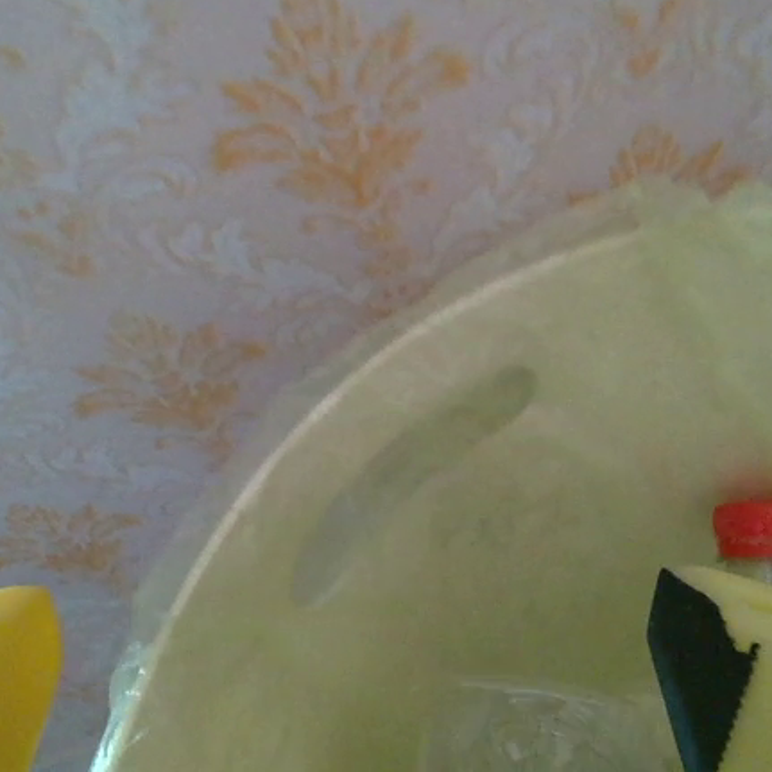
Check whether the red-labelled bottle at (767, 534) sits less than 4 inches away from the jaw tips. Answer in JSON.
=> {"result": false}
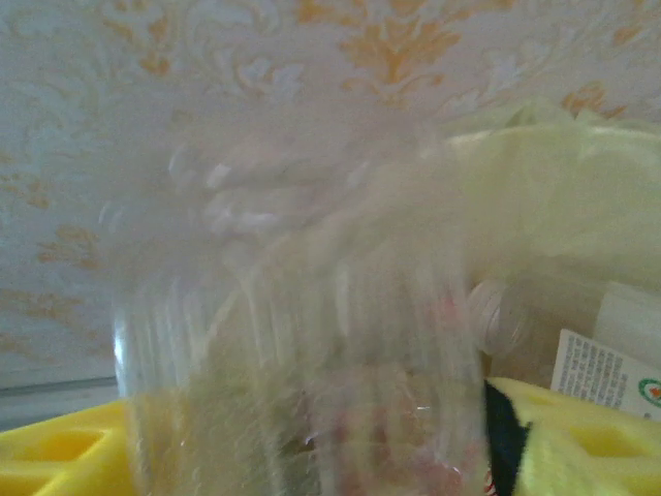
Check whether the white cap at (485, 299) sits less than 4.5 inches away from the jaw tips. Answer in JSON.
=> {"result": false}
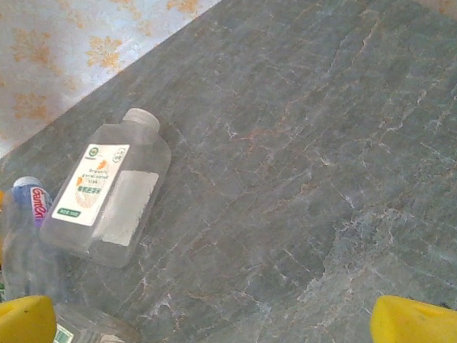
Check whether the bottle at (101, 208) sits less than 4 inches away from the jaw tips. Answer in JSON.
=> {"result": false}
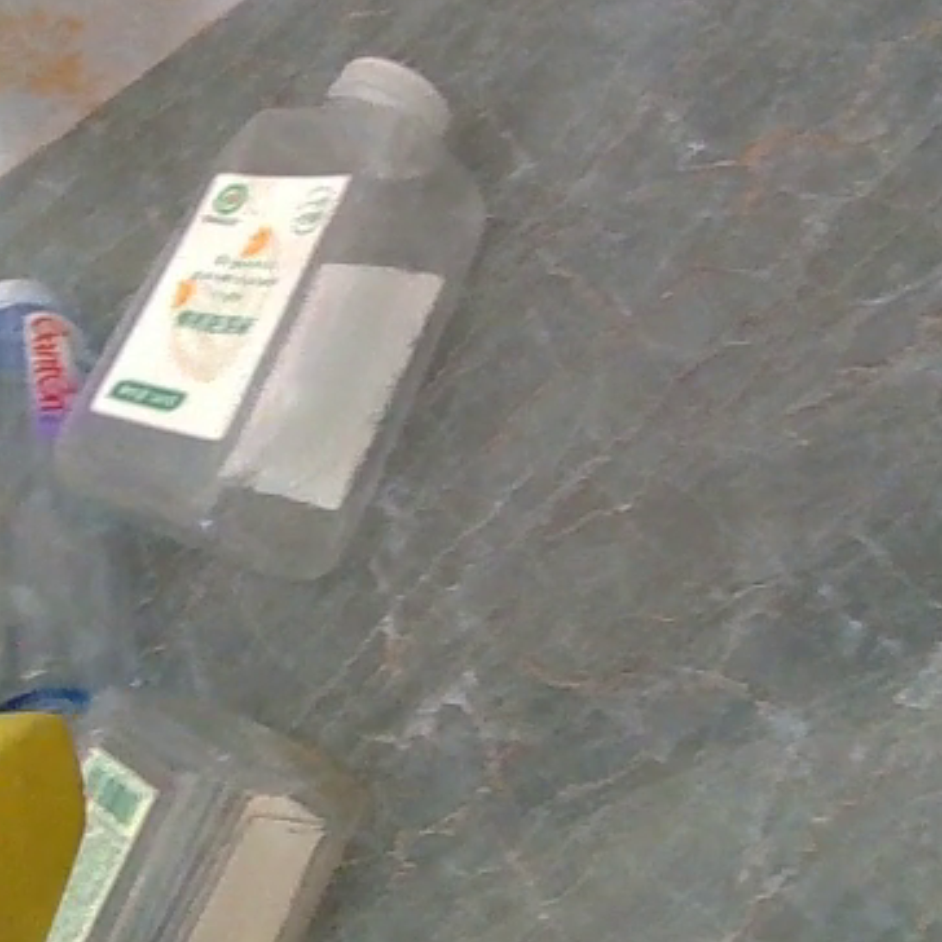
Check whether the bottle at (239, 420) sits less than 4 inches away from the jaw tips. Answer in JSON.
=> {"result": false}
